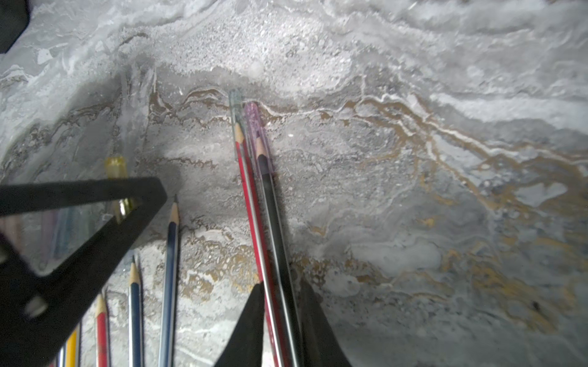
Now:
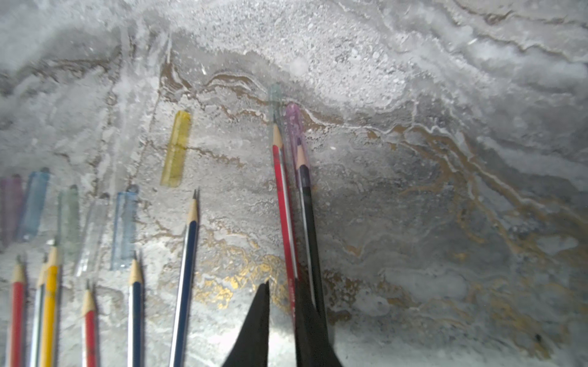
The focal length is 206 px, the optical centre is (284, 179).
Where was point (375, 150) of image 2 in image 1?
[330, 129]
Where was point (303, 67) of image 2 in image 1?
[259, 69]
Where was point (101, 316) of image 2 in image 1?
[111, 318]
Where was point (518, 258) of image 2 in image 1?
[496, 215]
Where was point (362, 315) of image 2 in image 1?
[333, 296]
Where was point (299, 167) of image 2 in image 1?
[257, 157]
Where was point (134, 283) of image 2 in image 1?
[132, 285]
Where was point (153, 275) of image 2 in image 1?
[149, 276]
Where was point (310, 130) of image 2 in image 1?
[269, 123]
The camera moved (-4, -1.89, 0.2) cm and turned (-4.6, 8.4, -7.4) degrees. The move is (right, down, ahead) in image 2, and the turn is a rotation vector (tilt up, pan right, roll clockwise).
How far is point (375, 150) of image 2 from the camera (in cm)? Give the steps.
In image 1: (330, 129)
Lens distortion: small
With the camera's turn undone = (330, 129) rotated by (4.6, -8.4, 7.4) degrees = (307, 117)
Disparity in x = 307 - 375 = -68 px
Pixels from centre = 307 - 284 = 23 px
Depth = (focal length * move right - pixels from centre * move ahead) / disparity = (206 * (-4) - 23 * 0.2) / (-68) = (-824 - 4.6) / (-68) = -828.6 / (-68) = 12.2 cm
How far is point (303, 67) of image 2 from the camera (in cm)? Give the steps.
In image 1: (259, 69)
Lens distortion: small, but non-square pixels can throw off triangulation
Depth: about 13.2 cm
